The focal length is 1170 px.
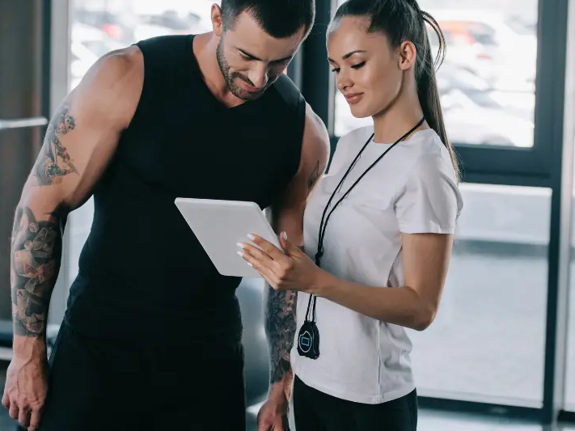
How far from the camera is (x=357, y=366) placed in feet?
6.37

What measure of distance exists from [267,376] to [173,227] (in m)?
2.13

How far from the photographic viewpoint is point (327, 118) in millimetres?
4710

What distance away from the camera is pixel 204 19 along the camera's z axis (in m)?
4.79

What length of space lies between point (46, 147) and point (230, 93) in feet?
1.12

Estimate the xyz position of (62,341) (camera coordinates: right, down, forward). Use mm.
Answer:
(-419, 235, 2188)

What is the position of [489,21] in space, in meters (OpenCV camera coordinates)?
(0.77, -0.74, 4.44)

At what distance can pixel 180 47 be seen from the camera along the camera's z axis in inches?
83.4

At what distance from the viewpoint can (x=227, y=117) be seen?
2111mm

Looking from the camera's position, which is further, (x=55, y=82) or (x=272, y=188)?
(x=55, y=82)

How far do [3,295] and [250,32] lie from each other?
312 centimetres

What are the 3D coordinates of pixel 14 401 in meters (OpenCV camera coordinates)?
(-0.49, 0.34, 2.13)

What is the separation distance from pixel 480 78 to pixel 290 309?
7.88 feet

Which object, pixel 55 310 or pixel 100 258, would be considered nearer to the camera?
pixel 100 258

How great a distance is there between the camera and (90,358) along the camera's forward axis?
7.00 feet

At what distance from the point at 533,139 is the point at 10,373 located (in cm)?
277

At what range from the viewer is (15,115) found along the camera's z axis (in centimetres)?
482

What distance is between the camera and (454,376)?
15.3 feet

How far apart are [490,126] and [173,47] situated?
2.58m

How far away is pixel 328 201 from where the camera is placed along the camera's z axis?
201cm

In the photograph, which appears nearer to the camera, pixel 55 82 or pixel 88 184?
pixel 88 184
